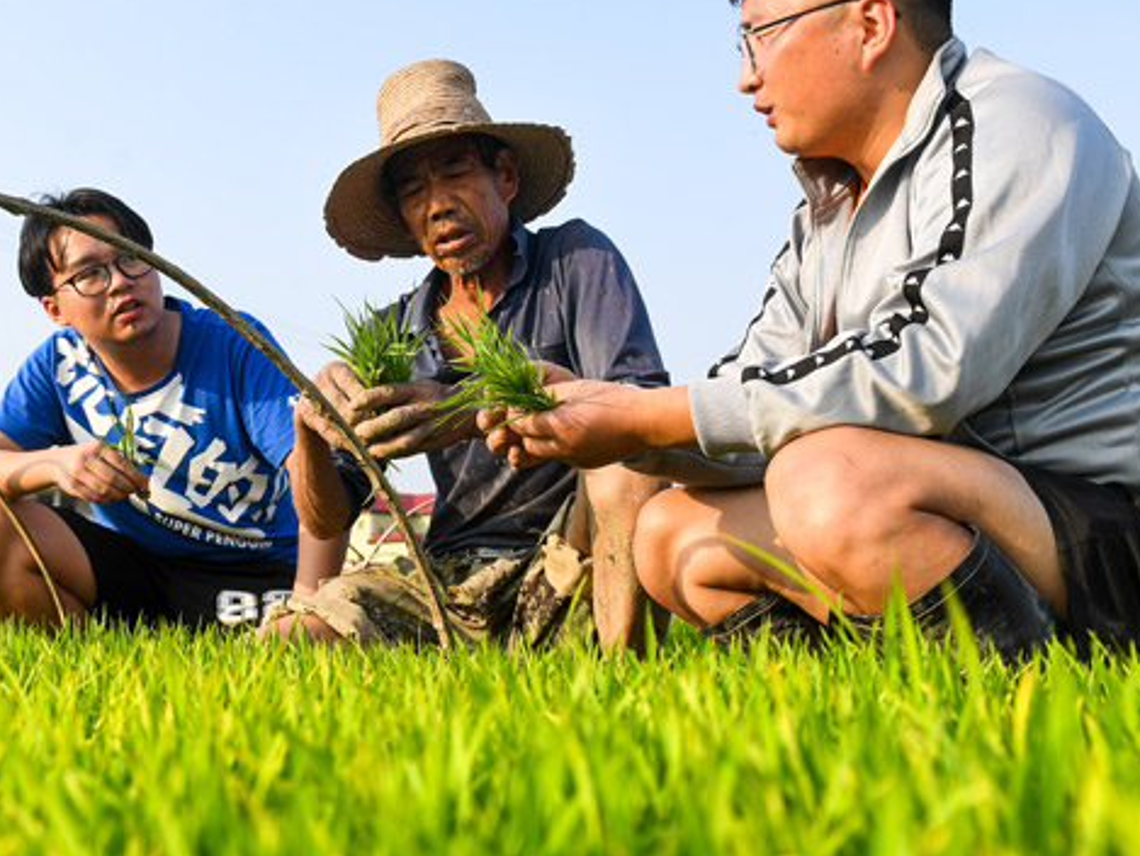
Say which is more distant from the camera: the straw hat near (429, 120) or the gray hooded sweatshirt near (985, 307).
the straw hat
Along the viewing direction, how far away is point (924, 468)?
about 1.39 metres
the depth at the older man in straw hat near (526, 297)?
about 2.16 metres
distance camera the young man with glasses near (932, 341)
about 1.39 metres
Determine the additional camera distance of point (540, 258) over point (961, 361).
about 0.83 metres
Where along the depth axis is the black-framed eyeglasses near (776, 23), counting from the camera?
about 1.56 metres
